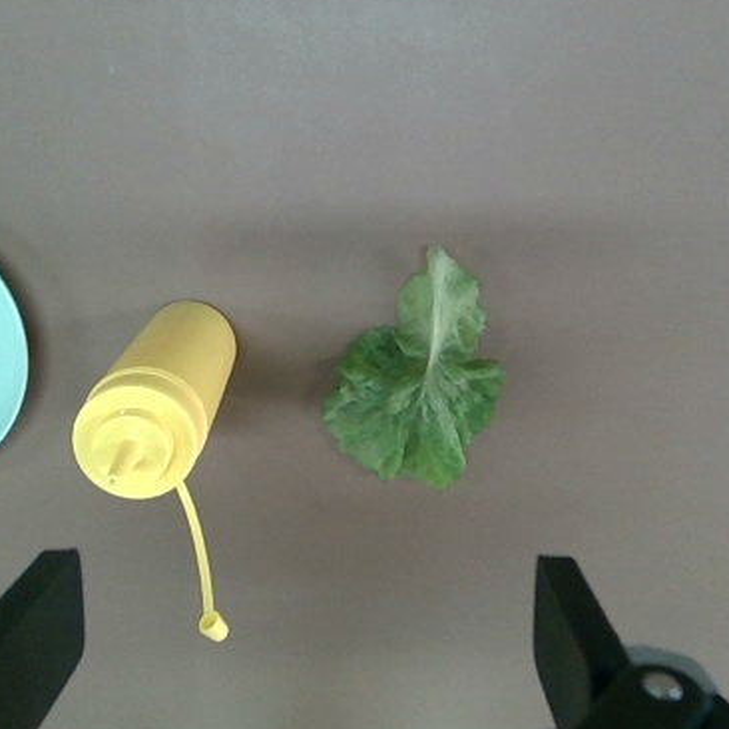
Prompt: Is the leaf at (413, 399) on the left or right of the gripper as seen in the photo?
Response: right

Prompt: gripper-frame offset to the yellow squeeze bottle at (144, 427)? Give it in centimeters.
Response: left by 9.5 centimeters / down by 3.0 centimeters / forward by 20.7 centimeters

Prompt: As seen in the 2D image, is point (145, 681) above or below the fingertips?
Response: below

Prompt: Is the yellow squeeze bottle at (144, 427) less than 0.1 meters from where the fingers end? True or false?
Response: false

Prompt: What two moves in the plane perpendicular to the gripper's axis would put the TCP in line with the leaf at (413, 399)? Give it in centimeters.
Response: right by 4.6 centimeters / down by 5.7 centimeters

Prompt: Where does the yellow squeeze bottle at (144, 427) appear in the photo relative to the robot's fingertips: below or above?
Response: above

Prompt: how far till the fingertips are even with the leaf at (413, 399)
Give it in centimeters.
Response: 36.6 centimeters

